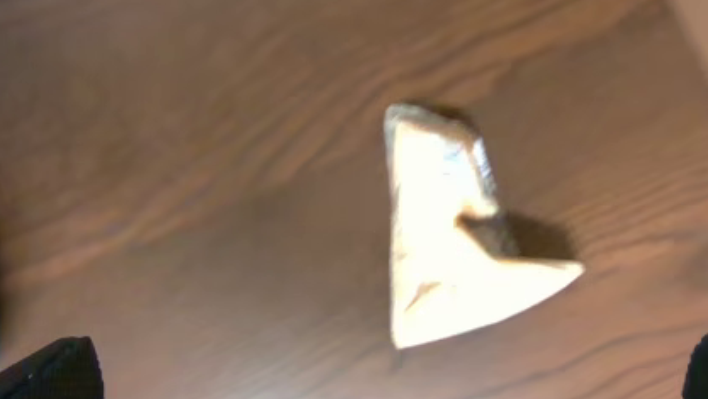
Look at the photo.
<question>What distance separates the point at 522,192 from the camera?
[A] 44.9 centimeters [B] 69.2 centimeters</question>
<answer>A</answer>
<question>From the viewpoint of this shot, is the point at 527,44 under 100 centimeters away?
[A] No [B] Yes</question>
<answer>B</answer>
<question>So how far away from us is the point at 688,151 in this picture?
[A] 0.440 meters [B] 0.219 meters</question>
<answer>A</answer>
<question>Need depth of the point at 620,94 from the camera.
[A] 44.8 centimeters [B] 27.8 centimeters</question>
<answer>A</answer>
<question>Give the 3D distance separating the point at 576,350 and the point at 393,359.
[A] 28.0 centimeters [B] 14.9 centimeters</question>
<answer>B</answer>
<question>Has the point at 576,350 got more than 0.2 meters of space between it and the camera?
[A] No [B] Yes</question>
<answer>B</answer>
